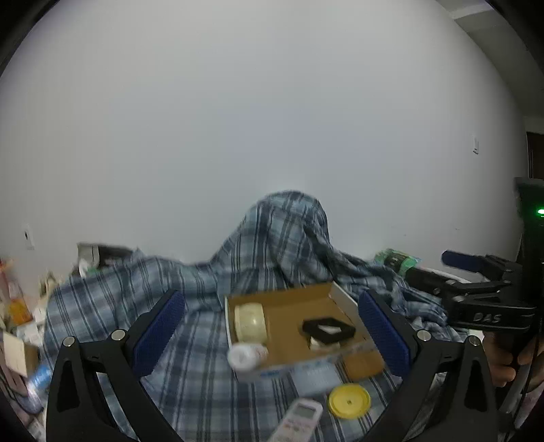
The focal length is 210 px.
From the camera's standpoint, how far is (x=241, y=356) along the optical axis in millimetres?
222

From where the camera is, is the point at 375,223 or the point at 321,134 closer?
the point at 321,134

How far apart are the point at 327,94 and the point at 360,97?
11.8cm

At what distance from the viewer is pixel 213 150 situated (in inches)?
18.54

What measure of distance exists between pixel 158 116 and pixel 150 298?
42.7 cm

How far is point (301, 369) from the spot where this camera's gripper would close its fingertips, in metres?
0.210

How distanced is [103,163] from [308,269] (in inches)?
23.43

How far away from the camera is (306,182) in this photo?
54.1 cm

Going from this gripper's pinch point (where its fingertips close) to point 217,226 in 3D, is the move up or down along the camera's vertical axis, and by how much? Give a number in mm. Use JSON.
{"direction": "up", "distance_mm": 41}

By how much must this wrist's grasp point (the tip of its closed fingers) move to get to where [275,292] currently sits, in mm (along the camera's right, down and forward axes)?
(9, 95, 287)

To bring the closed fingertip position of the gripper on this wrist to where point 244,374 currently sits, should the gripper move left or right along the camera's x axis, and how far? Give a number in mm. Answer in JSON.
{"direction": "left", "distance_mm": 37}

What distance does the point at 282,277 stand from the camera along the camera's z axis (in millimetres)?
434

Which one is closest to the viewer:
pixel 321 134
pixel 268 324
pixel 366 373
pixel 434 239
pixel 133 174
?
pixel 366 373

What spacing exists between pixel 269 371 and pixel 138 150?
0.553 metres

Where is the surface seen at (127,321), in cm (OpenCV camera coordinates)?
(-26.2, 16.8, 28.6)

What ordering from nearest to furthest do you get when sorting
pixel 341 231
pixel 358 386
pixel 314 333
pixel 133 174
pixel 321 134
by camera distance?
pixel 358 386 → pixel 314 333 → pixel 133 174 → pixel 321 134 → pixel 341 231

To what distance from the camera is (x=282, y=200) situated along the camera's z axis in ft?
1.380

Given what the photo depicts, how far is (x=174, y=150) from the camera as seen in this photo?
1.477 feet

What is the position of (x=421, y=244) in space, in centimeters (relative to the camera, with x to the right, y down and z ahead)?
(62.5, 6.3, 70.8)

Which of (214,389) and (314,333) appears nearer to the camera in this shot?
(214,389)

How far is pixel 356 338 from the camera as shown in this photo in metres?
0.323

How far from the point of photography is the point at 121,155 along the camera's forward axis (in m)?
0.418

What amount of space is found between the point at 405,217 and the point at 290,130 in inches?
20.11

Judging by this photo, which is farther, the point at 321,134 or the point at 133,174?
the point at 321,134

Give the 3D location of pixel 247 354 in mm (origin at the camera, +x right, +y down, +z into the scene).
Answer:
(-30, 153, 223)

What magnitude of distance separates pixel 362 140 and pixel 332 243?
1.069ft

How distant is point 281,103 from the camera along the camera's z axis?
0.468 meters
